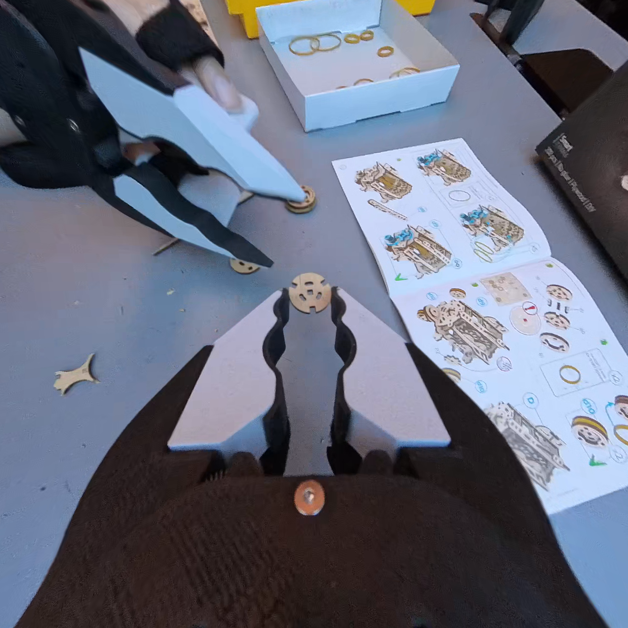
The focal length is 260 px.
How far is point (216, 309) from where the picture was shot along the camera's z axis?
19.6 centimetres

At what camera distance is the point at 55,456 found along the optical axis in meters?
0.16

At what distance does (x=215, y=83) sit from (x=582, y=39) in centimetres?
52.6

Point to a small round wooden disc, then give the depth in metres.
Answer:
[310,299], 0.150 metres

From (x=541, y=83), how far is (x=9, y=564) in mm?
622

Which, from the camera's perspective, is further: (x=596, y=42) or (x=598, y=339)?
(x=596, y=42)

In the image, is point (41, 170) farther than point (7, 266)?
Yes

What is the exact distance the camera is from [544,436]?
162 millimetres

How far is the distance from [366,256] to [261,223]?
0.09m

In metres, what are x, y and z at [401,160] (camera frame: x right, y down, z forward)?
(0.086, -0.151, 0.259)

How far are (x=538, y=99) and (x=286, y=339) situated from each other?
1.298 feet

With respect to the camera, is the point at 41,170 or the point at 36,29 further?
the point at 41,170

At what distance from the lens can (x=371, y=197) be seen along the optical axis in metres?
0.24

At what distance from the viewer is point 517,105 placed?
0.29 m

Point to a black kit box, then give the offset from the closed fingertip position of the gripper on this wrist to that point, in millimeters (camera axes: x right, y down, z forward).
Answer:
(594, 153), offset (227, -116, 58)

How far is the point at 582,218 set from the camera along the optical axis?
0.759 ft

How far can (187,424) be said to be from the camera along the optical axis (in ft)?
0.22

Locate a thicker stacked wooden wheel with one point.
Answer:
(302,206)

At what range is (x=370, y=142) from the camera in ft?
0.89

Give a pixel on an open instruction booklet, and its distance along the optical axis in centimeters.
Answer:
(476, 271), 20.5 centimeters

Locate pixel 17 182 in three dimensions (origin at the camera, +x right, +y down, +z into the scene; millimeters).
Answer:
(-270, -120, 239)
